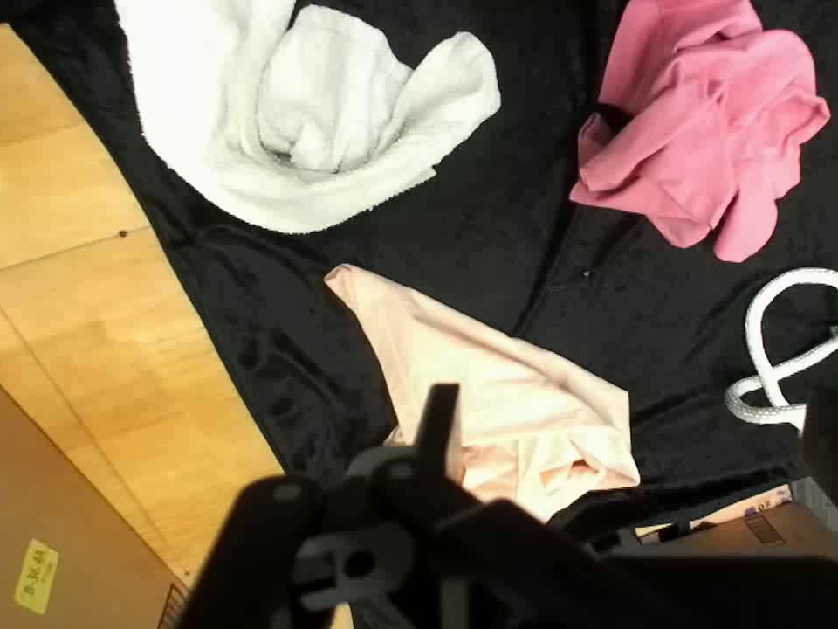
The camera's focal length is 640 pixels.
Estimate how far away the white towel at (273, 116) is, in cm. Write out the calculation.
Real size ~ 23.5 cm
Edges: (140, 116), (489, 116)
Size in the image = 489 - 140 = 349 px
Depth = focal length * real size / size in the image = 640 * 23.5 / 349 = 43.1 cm
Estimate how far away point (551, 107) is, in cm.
49.5
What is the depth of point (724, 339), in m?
0.61
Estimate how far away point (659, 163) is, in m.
0.47
